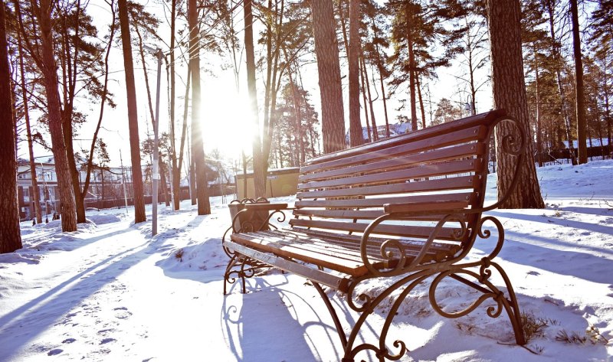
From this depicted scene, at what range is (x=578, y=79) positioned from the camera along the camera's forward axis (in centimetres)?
1326

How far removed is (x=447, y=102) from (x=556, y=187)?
18700 mm

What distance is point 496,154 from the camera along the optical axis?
4.72m

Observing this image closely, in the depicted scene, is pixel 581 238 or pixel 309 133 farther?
pixel 309 133

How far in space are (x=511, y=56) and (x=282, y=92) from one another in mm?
14882

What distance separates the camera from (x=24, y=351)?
2.22 metres

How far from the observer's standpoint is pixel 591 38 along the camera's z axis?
12297 mm

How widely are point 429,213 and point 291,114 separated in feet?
94.6

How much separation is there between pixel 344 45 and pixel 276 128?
55.4 ft

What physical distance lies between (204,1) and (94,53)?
4782mm

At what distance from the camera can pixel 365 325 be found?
7.24 feet

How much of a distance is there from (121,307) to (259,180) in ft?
23.6

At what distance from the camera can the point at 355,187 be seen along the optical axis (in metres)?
2.76

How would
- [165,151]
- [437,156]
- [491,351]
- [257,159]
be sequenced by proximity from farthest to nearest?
[165,151]
[257,159]
[437,156]
[491,351]

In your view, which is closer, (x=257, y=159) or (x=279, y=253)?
(x=279, y=253)

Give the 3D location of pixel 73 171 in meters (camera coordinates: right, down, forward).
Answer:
(-8.38, -0.36, 12.20)

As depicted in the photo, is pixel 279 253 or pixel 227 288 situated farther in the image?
pixel 227 288

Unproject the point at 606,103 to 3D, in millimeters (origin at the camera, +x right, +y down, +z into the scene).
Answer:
(27392, -7067, 31031)

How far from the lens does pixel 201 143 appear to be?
12047 millimetres

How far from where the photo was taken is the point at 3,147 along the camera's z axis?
18.9 feet

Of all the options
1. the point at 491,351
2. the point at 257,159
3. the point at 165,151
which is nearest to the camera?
the point at 491,351

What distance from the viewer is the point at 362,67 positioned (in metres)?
19.1

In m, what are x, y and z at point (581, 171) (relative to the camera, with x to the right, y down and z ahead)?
(9.50, -0.32, 11.75)
